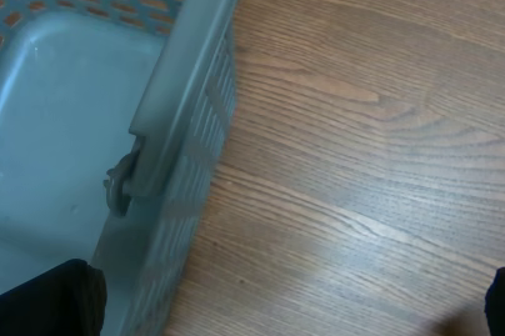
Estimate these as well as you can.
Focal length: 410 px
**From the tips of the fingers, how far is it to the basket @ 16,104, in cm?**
The basket @ 16,104 is 40.3 centimeters away.

